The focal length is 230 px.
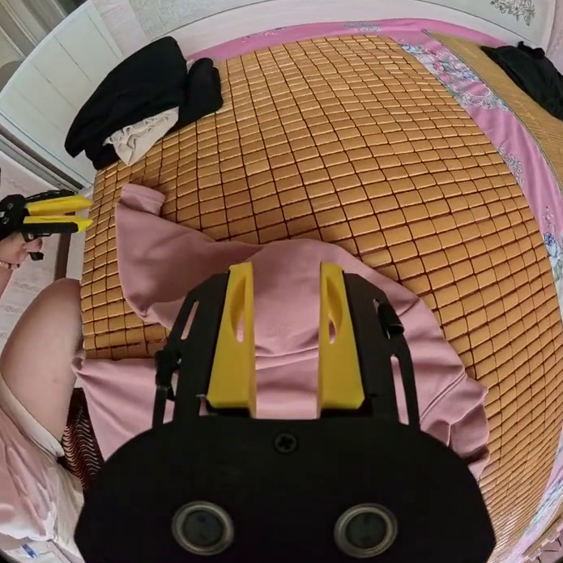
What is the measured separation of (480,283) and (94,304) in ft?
2.287

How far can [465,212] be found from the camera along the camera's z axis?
0.294 meters

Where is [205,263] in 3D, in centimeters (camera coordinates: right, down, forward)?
(-11.5, -2.6, 33.1)

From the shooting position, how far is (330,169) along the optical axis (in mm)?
339

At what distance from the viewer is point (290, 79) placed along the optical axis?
39.6cm

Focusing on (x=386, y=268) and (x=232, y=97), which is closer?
(x=386, y=268)

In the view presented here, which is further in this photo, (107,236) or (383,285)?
(107,236)

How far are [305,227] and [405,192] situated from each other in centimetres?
17.5

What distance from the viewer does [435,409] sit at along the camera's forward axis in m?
0.260

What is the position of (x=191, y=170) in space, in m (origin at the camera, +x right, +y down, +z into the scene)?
(-0.172, -0.207, 0.377)

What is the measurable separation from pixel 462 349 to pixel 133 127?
2.464 feet

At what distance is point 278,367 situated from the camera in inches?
11.69

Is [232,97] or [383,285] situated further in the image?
[232,97]

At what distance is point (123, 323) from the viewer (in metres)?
0.348

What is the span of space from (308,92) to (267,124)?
0.130 metres

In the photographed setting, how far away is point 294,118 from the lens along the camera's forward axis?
1.212ft

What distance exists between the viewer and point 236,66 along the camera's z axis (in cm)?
43.8

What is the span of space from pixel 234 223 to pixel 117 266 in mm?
252

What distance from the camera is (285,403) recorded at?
0.934ft

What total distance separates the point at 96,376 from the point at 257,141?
541 mm

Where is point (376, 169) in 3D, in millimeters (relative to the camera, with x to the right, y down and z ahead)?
(159, -185, 330)
